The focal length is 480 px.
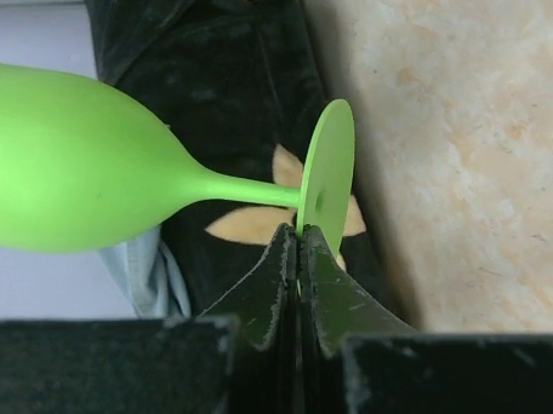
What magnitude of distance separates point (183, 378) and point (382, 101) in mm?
407

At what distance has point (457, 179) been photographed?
1.161 feet

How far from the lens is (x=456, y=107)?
0.338 meters

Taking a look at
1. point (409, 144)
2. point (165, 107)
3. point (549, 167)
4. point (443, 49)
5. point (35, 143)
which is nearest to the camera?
point (35, 143)

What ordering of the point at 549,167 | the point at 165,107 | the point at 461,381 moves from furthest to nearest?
the point at 165,107
the point at 549,167
the point at 461,381

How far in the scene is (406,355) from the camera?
33 mm

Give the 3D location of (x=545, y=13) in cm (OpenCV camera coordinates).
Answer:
(15.6, -11.2, 26.0)

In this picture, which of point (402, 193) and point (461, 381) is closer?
point (461, 381)

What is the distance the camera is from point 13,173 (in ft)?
0.554

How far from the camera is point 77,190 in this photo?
0.567 feet

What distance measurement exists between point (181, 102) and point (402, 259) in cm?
25.0

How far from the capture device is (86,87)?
0.612 ft

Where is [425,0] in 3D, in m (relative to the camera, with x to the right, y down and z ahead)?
(0.111, -0.155, 0.339)

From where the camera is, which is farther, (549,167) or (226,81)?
(226,81)

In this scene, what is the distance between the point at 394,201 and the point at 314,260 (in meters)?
0.334

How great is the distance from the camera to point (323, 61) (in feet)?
1.592

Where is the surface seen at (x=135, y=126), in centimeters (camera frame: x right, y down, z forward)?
(-5.4, -3.1, 18.4)

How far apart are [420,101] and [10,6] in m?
0.721

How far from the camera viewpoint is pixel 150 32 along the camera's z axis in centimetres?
42.4

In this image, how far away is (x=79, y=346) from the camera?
0.114 feet

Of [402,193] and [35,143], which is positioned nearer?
[35,143]

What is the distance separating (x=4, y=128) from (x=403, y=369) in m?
0.178

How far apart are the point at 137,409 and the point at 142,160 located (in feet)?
0.515
